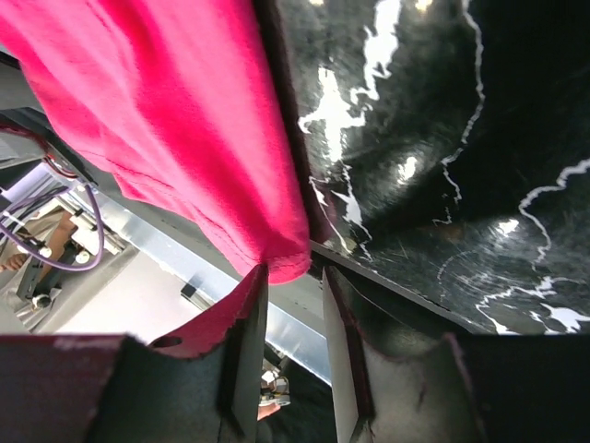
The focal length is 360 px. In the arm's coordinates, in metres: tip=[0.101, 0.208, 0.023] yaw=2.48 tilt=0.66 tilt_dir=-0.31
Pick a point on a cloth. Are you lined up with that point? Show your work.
Cloth: at (157, 88)
Spot straight below the gripper: (296, 269)
Offset right in the image ≈ -0.052 m
Offset up in the image ≈ 0.066 m
Image right, in the arm's axes = (cos(yaw), sin(yaw)) = (cos(2.48), sin(2.48)) = (-0.789, 0.614)
Image up, in the arm's axes = (-sin(yaw), cos(yaw)) = (-0.614, -0.789)
Move = offset right · image right + offset up · image up = -0.052 · (-0.789, 0.614) + 0.066 · (-0.614, -0.789) = (0.001, -0.084) m
Goal = tip + move = (0.101, 0.208) + (0.001, -0.084) = (0.102, 0.124) m
Distance to move = √(0.001² + (-0.084)²) = 0.084 m
Lined up (within 0.02 m)? 0.084 ≥ 0.02, so no
